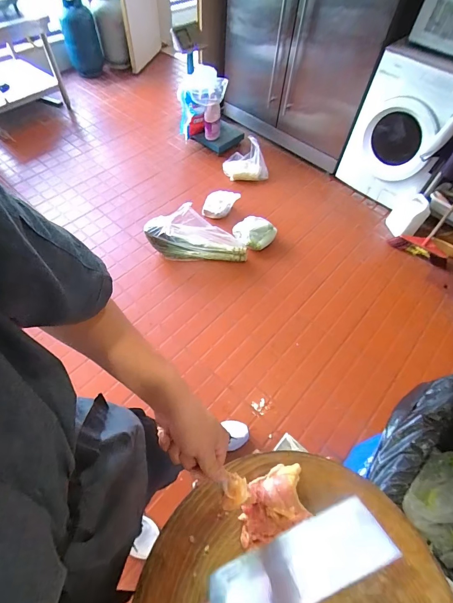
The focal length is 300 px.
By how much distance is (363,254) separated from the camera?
1911mm

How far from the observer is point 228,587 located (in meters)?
0.38

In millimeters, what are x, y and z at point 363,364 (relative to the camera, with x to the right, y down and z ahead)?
(724, 332, 1602)

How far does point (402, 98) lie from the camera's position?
1.67 meters

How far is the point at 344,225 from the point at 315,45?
3.775 feet

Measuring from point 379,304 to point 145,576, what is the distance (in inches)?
66.26

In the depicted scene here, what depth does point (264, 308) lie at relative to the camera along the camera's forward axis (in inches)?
66.95

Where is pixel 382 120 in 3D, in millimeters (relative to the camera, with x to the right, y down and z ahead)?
(964, -1116, 1864)

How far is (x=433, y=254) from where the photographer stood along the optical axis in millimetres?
1867

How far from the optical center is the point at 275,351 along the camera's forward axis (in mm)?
1566

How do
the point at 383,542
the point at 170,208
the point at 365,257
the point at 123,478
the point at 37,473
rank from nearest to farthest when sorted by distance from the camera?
the point at 37,473
the point at 383,542
the point at 123,478
the point at 365,257
the point at 170,208

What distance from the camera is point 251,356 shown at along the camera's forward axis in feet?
5.04

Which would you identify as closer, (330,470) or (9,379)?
(9,379)

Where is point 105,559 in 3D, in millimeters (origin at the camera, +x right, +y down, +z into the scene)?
(-145, 311, 364)

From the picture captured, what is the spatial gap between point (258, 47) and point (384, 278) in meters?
1.88

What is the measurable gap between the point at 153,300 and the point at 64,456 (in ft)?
4.74

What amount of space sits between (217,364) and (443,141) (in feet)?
5.47

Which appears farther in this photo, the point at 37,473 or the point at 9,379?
the point at 37,473

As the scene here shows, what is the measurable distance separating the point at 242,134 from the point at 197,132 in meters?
0.36

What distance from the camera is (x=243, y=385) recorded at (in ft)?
4.81

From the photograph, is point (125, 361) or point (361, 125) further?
point (361, 125)

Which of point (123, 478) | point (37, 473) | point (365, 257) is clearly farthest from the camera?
point (365, 257)

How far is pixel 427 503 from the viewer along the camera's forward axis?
0.90 metres
